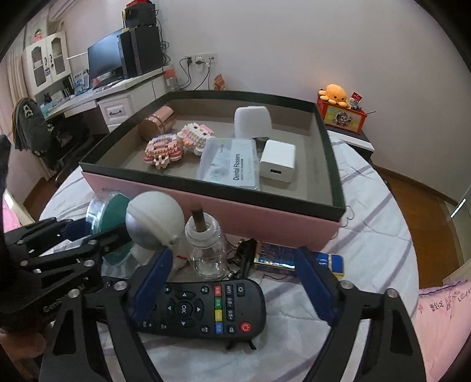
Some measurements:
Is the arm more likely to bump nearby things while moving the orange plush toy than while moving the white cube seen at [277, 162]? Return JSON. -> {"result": "yes"}
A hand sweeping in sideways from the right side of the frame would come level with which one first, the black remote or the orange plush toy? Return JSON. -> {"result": "the orange plush toy"}
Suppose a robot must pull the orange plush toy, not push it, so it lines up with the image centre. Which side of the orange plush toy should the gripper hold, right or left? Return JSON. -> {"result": "left"}
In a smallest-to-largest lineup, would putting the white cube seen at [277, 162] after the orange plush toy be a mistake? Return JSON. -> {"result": "yes"}
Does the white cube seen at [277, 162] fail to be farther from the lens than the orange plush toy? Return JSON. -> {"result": "yes"}
